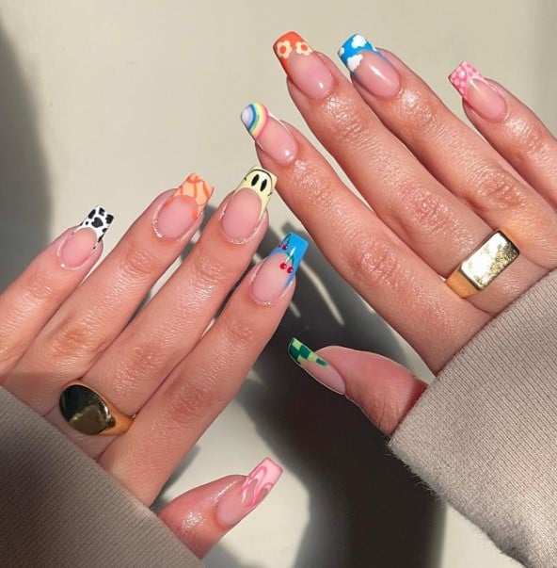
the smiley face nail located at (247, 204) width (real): 1 cm.
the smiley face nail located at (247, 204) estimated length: 2 cm.
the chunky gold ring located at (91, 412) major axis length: 2 cm.
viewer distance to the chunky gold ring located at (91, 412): 27 cm.
